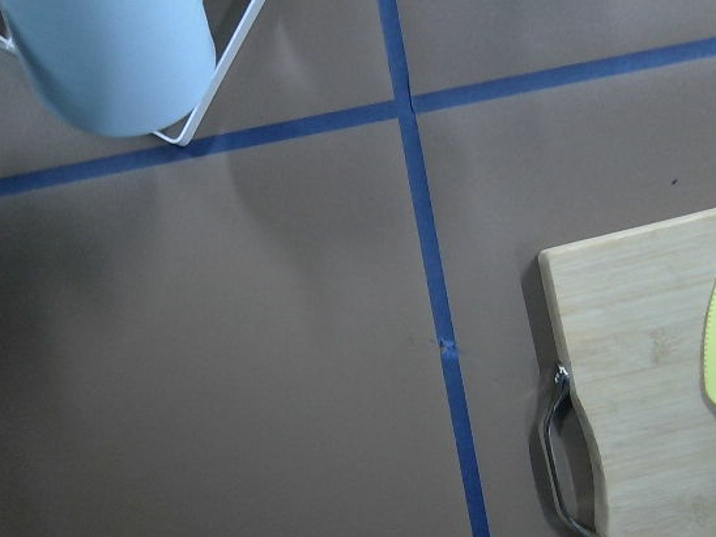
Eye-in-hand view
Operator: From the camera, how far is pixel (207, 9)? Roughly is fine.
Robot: 33 cm
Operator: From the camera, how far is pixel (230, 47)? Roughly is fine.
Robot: 33 cm
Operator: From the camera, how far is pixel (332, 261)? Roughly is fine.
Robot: 34 cm
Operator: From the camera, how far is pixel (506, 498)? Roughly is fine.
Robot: 34 cm
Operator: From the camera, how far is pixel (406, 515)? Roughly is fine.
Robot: 34 cm
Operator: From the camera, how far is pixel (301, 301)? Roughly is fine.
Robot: 34 cm
